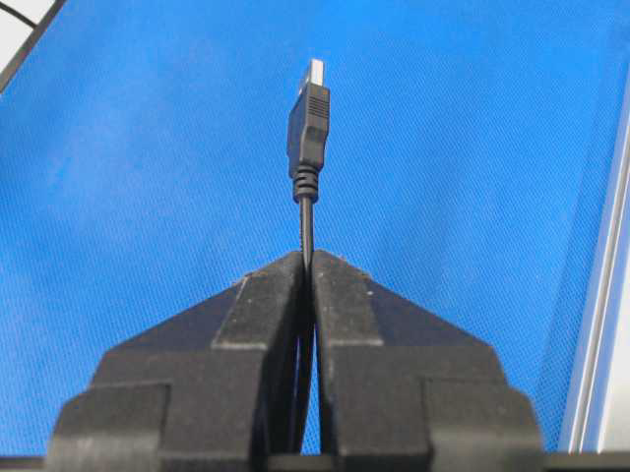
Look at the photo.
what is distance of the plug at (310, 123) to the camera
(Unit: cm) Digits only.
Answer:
17
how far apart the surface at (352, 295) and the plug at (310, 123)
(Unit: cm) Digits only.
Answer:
7
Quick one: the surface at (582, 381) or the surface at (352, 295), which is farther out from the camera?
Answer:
surface at (582, 381)
